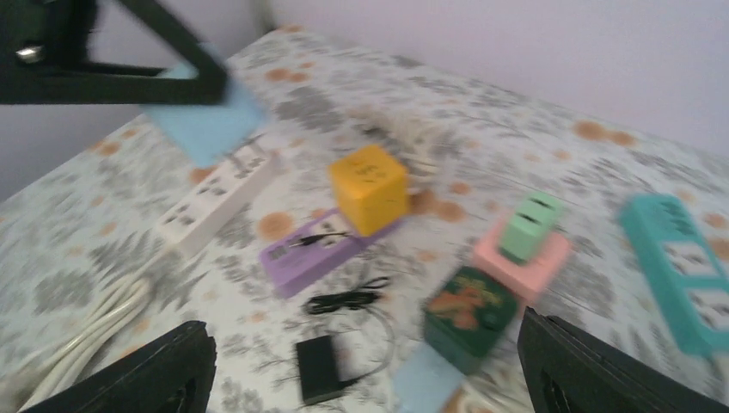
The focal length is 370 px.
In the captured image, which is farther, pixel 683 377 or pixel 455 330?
pixel 683 377

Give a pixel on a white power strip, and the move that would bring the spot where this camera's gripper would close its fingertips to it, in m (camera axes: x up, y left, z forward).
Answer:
(219, 203), offset (0.041, 0.171, 0.330)

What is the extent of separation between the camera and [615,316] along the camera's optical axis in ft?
1.128

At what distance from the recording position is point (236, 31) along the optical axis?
0.733m

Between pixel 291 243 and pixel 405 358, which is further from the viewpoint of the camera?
pixel 291 243

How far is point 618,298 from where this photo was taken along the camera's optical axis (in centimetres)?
35.4

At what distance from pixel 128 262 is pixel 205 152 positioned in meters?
0.330

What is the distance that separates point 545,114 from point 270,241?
1.374ft

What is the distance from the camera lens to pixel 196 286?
397 millimetres

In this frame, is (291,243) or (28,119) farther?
(28,119)

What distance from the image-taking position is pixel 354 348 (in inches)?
13.55

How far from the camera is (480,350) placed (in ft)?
0.834

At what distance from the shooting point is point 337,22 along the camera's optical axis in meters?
0.681

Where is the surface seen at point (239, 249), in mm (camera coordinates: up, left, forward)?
(-46, 145, 422)

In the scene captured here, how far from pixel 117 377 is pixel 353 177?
11.67 inches

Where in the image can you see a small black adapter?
(317, 367)

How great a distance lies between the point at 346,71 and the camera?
628 mm

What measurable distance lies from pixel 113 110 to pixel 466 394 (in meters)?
0.659

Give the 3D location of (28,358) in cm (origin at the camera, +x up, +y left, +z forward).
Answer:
(-13.1, 29.9, 32.4)
